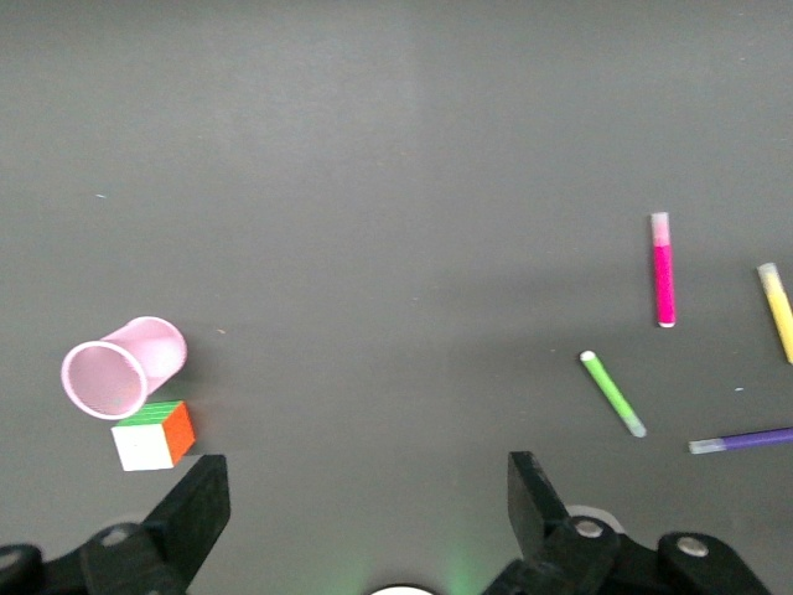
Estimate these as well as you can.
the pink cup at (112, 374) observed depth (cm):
54.6
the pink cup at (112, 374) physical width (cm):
8.4
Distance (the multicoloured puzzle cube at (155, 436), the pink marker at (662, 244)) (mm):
615
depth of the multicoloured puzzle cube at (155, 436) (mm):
556
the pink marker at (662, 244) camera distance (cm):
52.4
